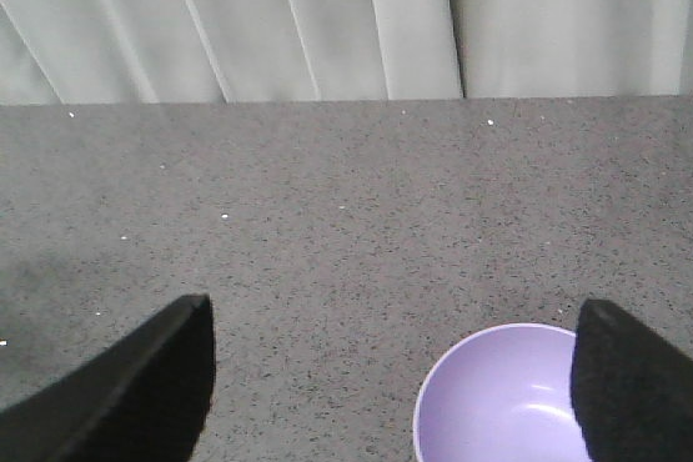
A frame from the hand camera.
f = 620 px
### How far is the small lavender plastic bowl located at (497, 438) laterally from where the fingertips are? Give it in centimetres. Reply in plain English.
Roughly 6.4cm right.

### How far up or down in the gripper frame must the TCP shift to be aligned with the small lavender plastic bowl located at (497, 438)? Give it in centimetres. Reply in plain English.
Moving 21.9cm down aligns it.

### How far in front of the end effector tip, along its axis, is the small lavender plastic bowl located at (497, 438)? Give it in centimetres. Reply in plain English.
Still 20.9cm.

